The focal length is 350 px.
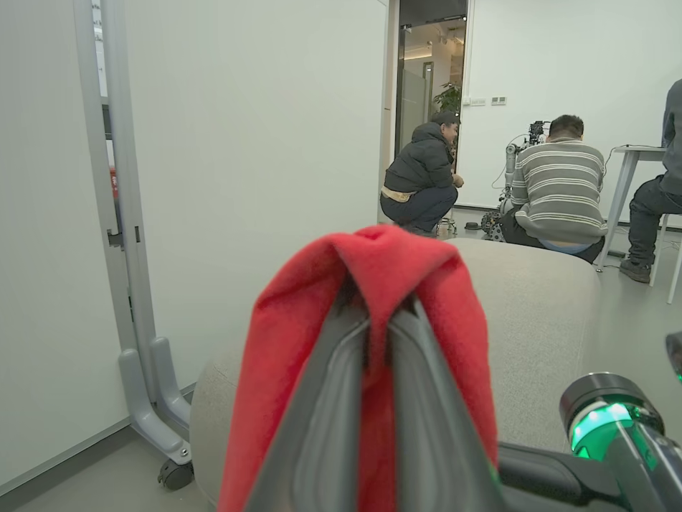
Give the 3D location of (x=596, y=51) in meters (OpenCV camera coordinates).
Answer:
(2.483, -1.993, 3.116)

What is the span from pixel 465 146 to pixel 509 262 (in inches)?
134.18

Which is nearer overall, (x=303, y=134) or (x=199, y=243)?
(x=199, y=243)

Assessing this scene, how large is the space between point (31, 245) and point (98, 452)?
479mm

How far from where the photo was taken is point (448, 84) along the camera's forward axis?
4.08 metres

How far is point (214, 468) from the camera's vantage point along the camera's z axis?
0.52 m

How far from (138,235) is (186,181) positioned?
0.16 meters

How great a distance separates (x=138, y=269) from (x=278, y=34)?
2.282 feet

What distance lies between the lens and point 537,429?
40.0 centimetres

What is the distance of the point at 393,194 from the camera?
2424 mm

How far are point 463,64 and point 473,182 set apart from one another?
53.53 inches

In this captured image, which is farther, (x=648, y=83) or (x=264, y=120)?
(x=648, y=83)

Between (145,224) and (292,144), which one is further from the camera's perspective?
(292,144)

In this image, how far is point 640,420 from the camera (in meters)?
0.14

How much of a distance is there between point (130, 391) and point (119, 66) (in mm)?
661

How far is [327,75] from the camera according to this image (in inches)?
43.49

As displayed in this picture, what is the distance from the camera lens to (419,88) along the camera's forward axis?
425.0 cm

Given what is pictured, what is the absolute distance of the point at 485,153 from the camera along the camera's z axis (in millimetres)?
3916

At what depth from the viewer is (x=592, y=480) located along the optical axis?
0.373ft

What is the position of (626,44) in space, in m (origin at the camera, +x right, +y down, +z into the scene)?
(2.684, -1.989, 2.967)

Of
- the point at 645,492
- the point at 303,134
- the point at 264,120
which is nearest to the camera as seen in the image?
the point at 645,492

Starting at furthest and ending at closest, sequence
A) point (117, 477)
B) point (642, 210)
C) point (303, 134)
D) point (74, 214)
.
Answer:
point (642, 210)
point (303, 134)
point (117, 477)
point (74, 214)

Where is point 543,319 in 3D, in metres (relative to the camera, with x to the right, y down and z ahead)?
(0.381, 0.120, 0.636)
